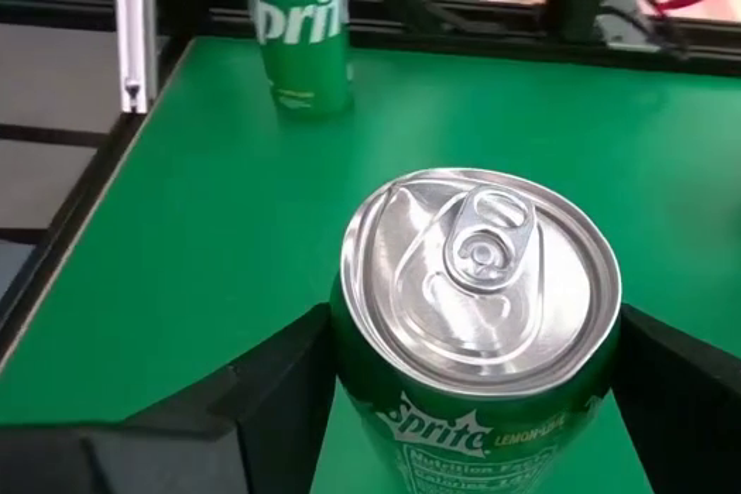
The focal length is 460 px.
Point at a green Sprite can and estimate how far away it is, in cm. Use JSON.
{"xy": [476, 295], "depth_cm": 8.7}
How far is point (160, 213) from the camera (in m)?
0.31
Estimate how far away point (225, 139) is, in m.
0.35
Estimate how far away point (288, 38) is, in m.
0.31
